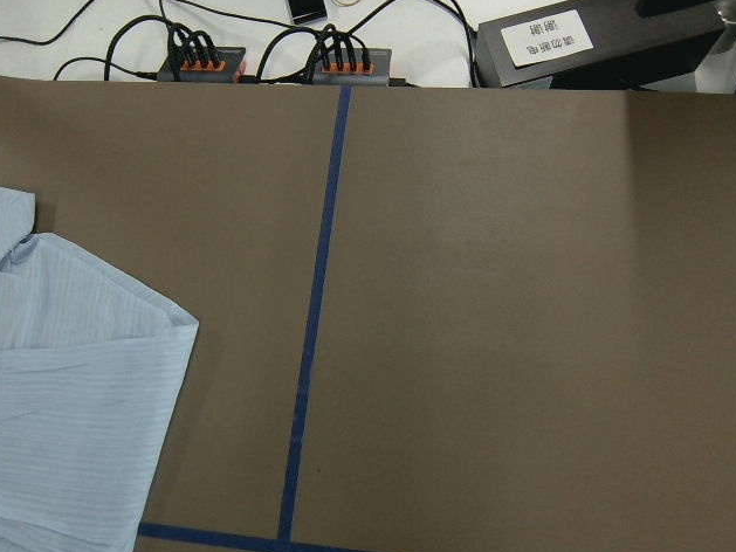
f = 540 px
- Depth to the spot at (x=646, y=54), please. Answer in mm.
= 540
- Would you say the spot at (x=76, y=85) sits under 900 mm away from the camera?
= Yep
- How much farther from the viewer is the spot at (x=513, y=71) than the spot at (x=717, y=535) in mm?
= 162
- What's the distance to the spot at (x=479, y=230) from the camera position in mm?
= 461
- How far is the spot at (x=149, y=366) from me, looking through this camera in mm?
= 453
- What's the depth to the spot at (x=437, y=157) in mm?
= 484
